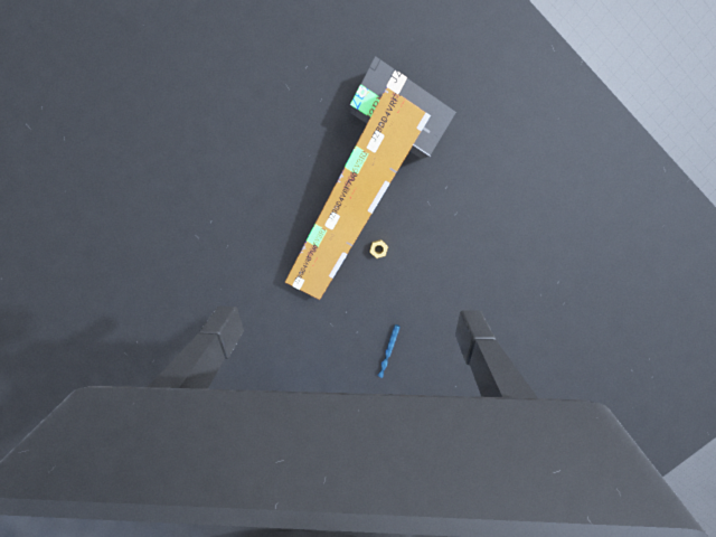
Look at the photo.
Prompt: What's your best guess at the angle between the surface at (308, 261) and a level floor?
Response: ~10°

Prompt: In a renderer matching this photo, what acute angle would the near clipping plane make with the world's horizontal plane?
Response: ~16°

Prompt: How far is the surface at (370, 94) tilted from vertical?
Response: ~90°

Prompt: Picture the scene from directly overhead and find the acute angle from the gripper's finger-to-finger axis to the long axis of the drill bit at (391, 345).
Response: ~75°

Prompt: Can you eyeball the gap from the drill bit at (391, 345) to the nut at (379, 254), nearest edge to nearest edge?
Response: ~0.10 meters

